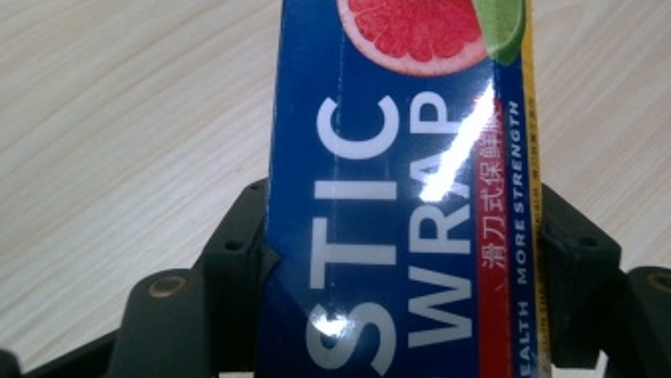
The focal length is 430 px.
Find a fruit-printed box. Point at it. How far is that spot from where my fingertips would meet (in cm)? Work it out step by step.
Where the fingertips would meet: pixel (387, 207), depth ≈ 11.4 cm
Fruit-printed box: pixel (405, 321), depth ≈ 7.2 cm
Ahead = object depth - fingertip depth = 7.2 - 11.4 = -4.2 cm
Right of the fingertips ≈ -0.1 cm
Down from the fingertips ≈ 1.6 cm
Distance = sqrt(ahead^2 + right^2 + down^2) = sqrt((-4.2)^2 + (-0.1)^2 + 1.6^2) = 4.5 cm
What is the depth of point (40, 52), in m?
0.222
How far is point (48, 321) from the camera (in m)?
0.205
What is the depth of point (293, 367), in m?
0.071
